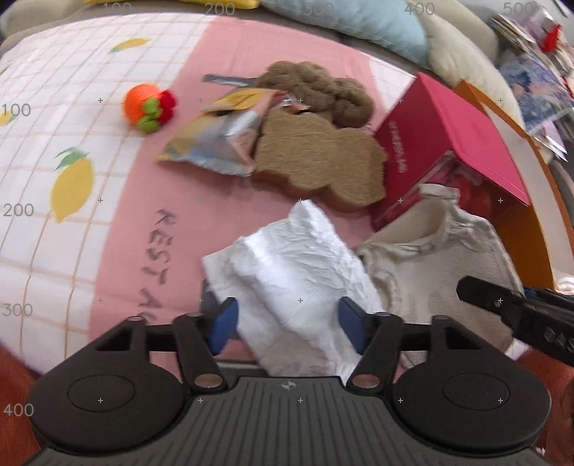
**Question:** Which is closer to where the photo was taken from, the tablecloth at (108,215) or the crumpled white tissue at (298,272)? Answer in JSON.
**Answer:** {"result": "crumpled white tissue"}

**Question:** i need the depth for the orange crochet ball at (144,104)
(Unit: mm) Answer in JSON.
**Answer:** {"result_mm": 189}

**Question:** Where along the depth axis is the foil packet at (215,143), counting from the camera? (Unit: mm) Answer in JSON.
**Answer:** {"result_mm": 183}

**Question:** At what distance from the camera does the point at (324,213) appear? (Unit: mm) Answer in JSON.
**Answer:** {"result_mm": 232}

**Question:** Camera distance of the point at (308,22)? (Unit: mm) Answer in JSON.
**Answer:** {"result_mm": 420}

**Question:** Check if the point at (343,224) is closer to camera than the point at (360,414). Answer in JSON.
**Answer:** {"result": false}

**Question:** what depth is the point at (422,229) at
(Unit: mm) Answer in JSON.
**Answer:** {"result_mm": 182}

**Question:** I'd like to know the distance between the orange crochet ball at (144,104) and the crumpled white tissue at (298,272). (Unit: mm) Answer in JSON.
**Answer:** {"result_mm": 195}

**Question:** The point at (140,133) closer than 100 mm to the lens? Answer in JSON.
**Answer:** {"result": false}

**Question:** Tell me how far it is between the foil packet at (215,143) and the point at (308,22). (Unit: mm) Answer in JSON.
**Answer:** {"result_mm": 461}

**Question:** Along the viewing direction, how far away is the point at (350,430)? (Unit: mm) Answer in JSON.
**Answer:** {"result_mm": 43}

